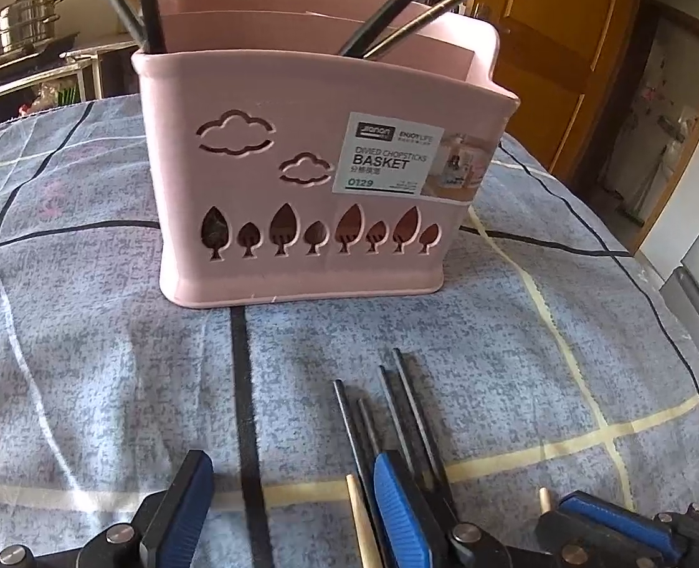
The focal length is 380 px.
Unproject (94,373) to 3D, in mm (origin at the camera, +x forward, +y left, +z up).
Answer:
(122, 99, -31)

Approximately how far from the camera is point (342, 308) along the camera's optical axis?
17.5cm

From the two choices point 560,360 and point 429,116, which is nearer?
point 429,116

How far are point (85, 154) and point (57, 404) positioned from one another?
24.2 cm

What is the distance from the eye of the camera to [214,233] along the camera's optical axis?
14.6cm

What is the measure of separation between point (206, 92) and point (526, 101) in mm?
1602

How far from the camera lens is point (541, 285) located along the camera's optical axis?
230 millimetres

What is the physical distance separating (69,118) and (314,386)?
423mm

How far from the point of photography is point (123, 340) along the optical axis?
135 mm

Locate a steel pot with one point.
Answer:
(20,29)

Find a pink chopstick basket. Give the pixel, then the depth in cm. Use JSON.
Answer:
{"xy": [314, 173], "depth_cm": 14.0}

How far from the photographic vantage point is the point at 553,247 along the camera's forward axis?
0.915 ft

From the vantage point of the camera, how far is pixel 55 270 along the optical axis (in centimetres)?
15.7

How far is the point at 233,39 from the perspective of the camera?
12.8 centimetres

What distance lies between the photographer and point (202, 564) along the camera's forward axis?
0.085 m

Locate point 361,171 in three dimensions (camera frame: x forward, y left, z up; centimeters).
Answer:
(14.4, -0.5, 4.4)

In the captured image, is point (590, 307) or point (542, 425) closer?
point (542, 425)

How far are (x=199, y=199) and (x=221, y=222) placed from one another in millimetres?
14

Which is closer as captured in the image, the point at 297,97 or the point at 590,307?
the point at 297,97
